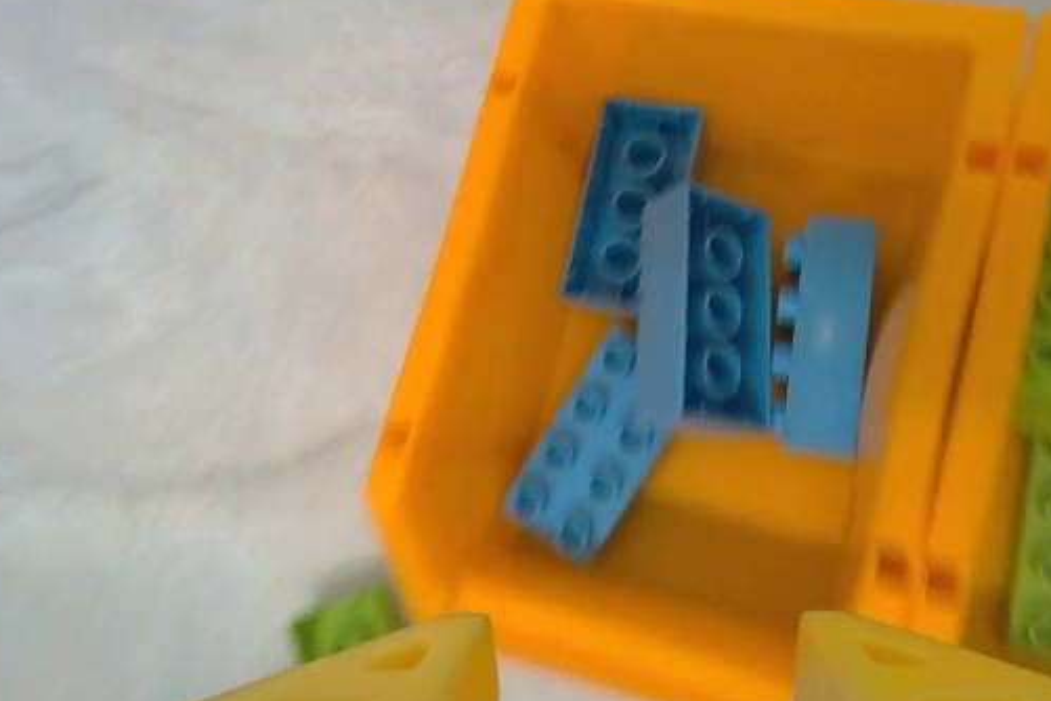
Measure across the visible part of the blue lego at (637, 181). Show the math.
True size ~ 6.3 cm
Endpoints: (605, 310), (656, 106)
Size in pixels = sqrt((656 - 605)**2 + (310 - 106)**2) = 210 px
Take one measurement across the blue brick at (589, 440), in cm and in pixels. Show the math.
True size ~ 3.2 cm
Endpoints: (554, 418), (646, 476)
Size in pixels = sqrt((646 - 554)**2 + (476 - 418)**2) = 109 px
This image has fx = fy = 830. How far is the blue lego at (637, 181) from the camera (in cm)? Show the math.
Distance = focal length * true size / size in pixels = 830 * 6.3 / 210 = 24.9 cm
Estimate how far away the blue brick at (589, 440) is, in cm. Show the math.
Distance = focal length * true size / size in pixels = 830 * 3.2 / 109 = 24.4 cm
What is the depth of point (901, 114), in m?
0.211
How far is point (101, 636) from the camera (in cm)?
28.8
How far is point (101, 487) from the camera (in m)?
0.297
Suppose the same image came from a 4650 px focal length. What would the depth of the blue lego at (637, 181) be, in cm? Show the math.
Distance = focal length * true size / size in pixels = 4650 * 6.3 / 210 = 139.5 cm
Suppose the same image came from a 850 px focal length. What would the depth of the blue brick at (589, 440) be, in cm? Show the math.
Distance = focal length * true size / size in pixels = 850 * 3.2 / 109 = 25.0 cm
